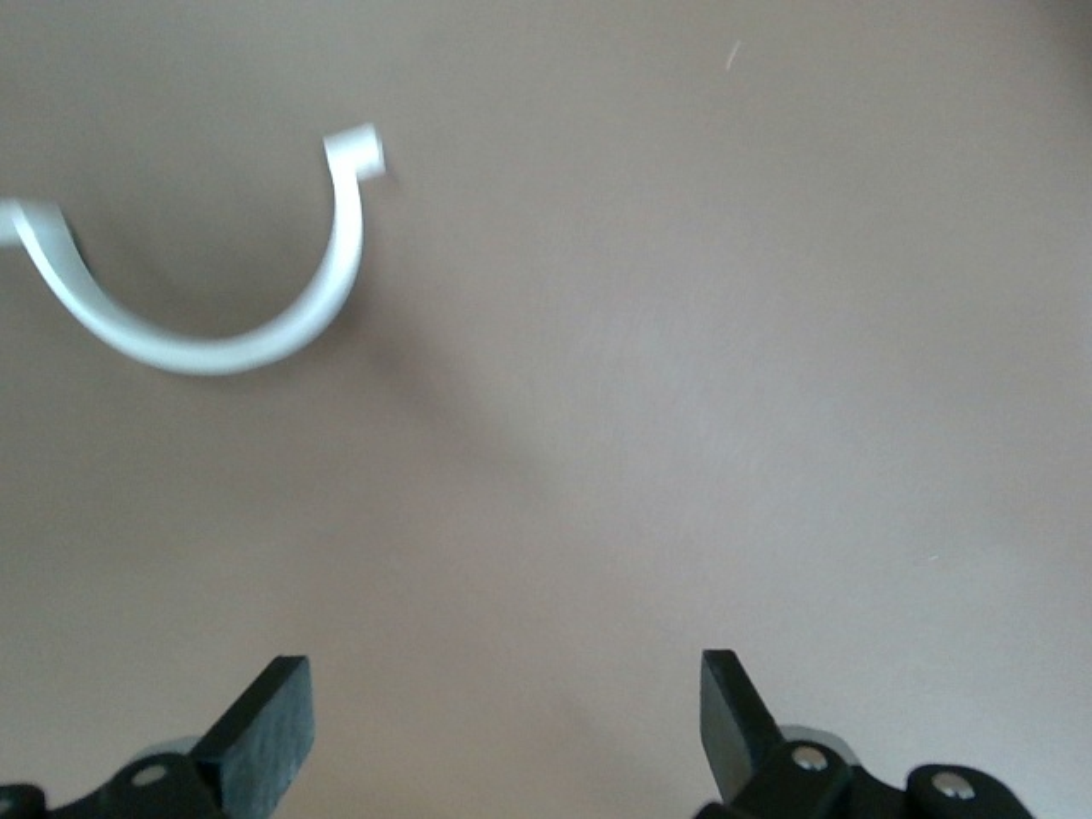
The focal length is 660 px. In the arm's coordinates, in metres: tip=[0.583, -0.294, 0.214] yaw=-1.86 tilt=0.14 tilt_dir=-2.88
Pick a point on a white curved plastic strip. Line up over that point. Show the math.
White curved plastic strip: pixel (36, 226)
Where the gripper would land: (504, 448)
Gap right in the image: about -0.228 m
Gap up in the image: about 0.126 m
Image right, in the arm's axes = (cos(yaw), sin(yaw)) = (cos(-1.86), sin(-1.86)) = (-0.285, -0.958)
Image up, in the arm's axes = (-sin(yaw), cos(yaw)) = (0.958, -0.285)
Move = gap right * image right + gap up * image up = -0.228 * (-0.285, -0.958) + 0.126 * (0.958, -0.285) = (0.186, 0.183) m
Goal = tip + move = (0.583, -0.294) + (0.186, 0.183) = (0.769, -0.111) m
Distance to move = sqrt(0.186^2 + 0.183^2) = 0.261 m
Lined up before the move (within 0.02 m)? 0.261 >= 0.02, so no
